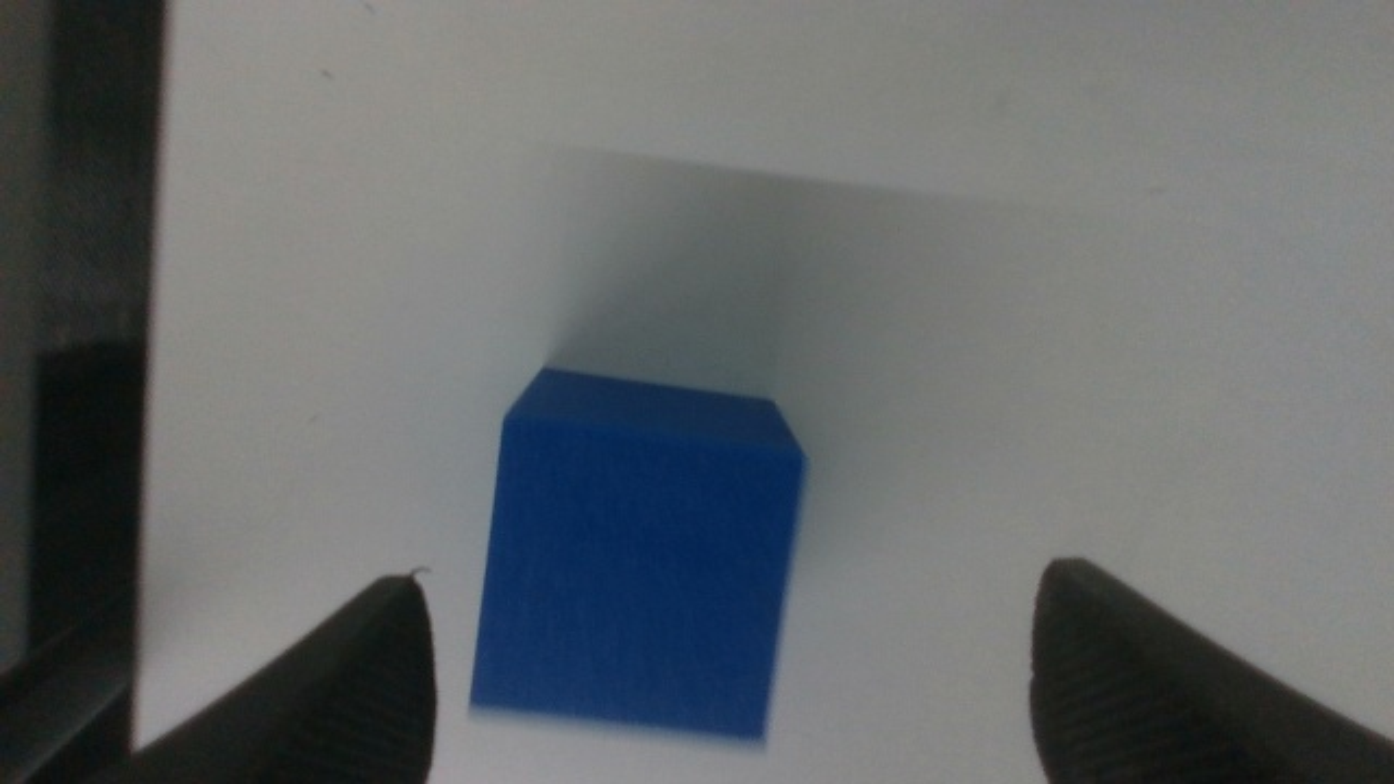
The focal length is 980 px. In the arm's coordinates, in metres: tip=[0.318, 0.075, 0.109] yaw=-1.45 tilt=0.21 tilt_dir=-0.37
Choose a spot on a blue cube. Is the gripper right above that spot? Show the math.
Blue cube: pixel (643, 554)
Spot straight below the gripper: (692, 526)
Offset right in the picture ≈ -0.009 m
Offset up in the picture ≈ -0.004 m
Picture right, in the arm's axes = (cos(yaw), sin(yaw)) = (cos(-1.45), sin(-1.45)) = (0.121, -0.993)
Picture up, in the arm's axes = (-sin(yaw), cos(yaw)) = (0.993, 0.121)
Move = offset right × picture right + offset up × picture up = -0.009 × (0.121, -0.993) + (-0.004) × (0.993, 0.121) = (-0.005, 0.008) m
New position = tip + move = (0.318, 0.075) + (-0.005, 0.008) = (0.313, 0.083) m
Distance to move = √((-0.005)² + 0.008²) = 0.009 m
Lined up (within 0.02 m)? 0.009 < 0.02, so yes
